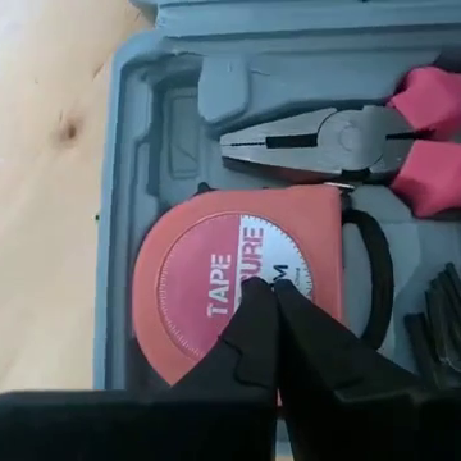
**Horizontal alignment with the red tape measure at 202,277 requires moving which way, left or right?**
left

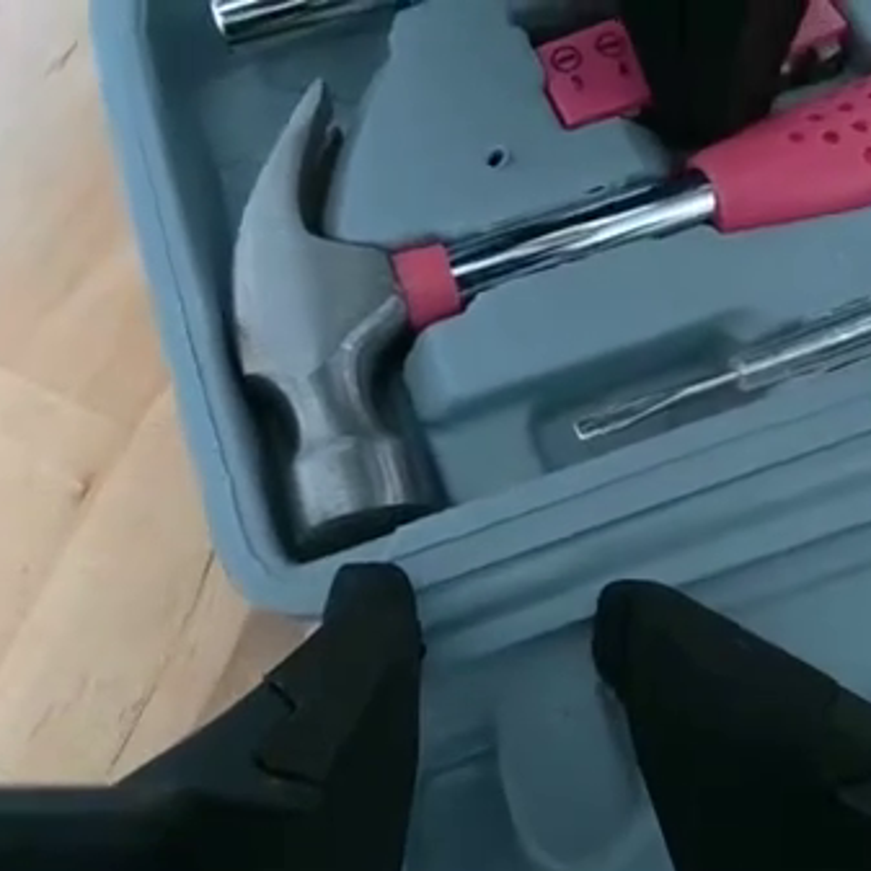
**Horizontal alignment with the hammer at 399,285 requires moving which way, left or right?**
left

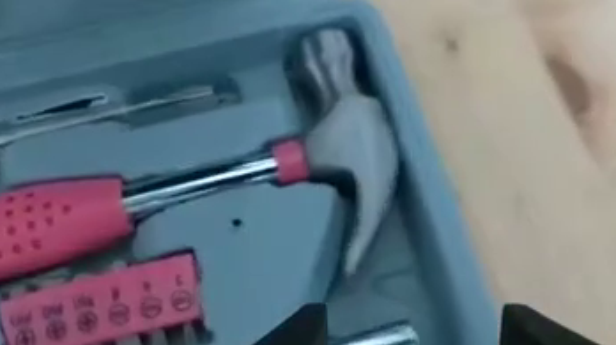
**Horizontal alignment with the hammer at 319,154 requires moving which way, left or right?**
left

